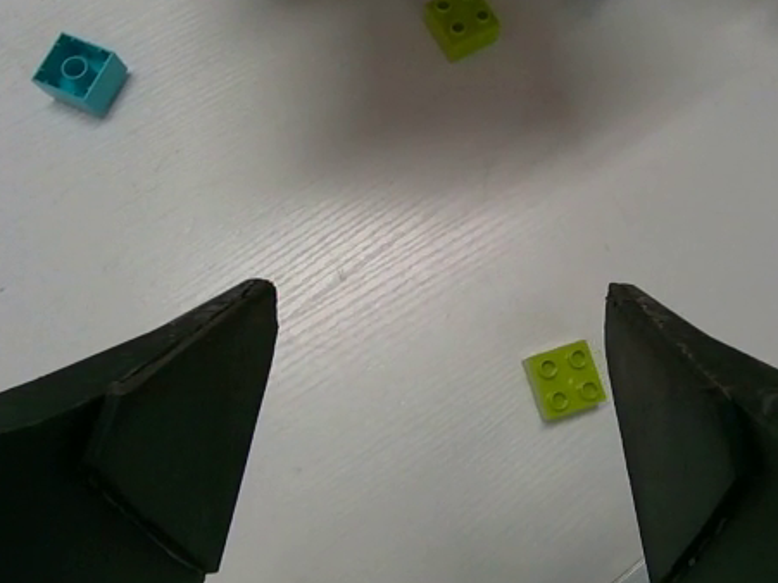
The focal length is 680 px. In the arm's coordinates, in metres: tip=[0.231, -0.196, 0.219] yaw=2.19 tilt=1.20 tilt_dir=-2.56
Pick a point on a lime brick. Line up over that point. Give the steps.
Lime brick: pixel (564, 378)
Where the gripper would land: (415, 380)
Offset right in the picture ≈ 0.073 m
Offset up in the picture ≈ -0.001 m
Picture right, in the arm's axes = (cos(yaw), sin(yaw)) = (cos(2.19), sin(2.19)) = (-0.580, 0.814)
Picture up, in the arm's axes = (-sin(yaw), cos(yaw)) = (-0.814, -0.580)
Move = offset right · picture right + offset up · picture up = 0.073 · (-0.580, 0.814) + (-0.001) · (-0.814, -0.580) = (-0.042, 0.060) m
Target = tip + move = (0.231, -0.196) + (-0.042, 0.060) = (0.189, -0.136) m
Length of the move = √((-0.042)² + 0.060²) = 0.073 m
Lined up already (within 0.02 m)? 0.073 ≥ 0.02, so no
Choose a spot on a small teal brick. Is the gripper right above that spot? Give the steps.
Small teal brick: pixel (81, 73)
Where the gripper would land: (415, 380)
Offset right in the picture ≈ -0.179 m
Offset up in the picture ≈ 0.153 m
Picture right, in the arm's axes = (cos(yaw), sin(yaw)) = (cos(2.19), sin(2.19)) = (-0.580, 0.814)
Picture up, in the arm's axes = (-sin(yaw), cos(yaw)) = (-0.814, -0.580)
Move = offset right · picture right + offset up · picture up = -0.179 · (-0.580, 0.814) + 0.153 · (-0.814, -0.580) = (-0.021, -0.234) m
Target = tip + move = (0.231, -0.196) + (-0.021, -0.234) = (0.210, -0.430) m
Length of the move = √((-0.021)² + (-0.234)²) = 0.235 m
Lined up (within 0.02 m)? 0.235 ≥ 0.02, so no
